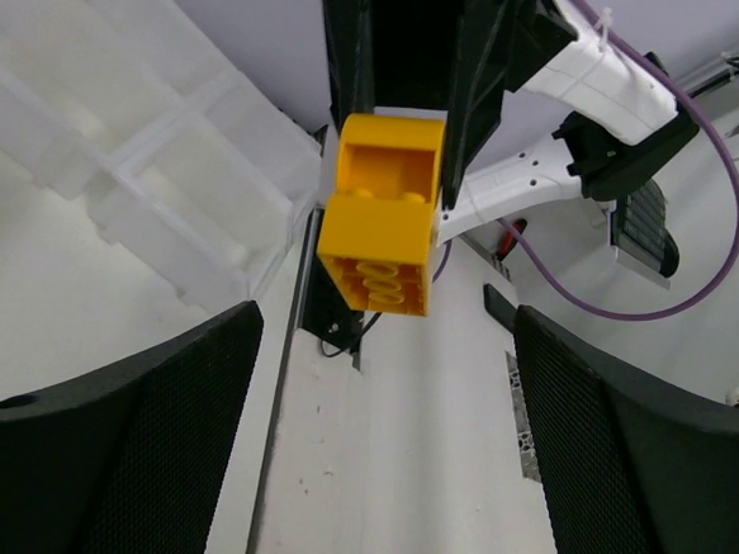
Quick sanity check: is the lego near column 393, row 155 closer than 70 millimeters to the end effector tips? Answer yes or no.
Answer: Yes.
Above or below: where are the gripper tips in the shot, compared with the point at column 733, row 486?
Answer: Above.
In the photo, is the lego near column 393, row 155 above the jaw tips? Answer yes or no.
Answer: Yes.
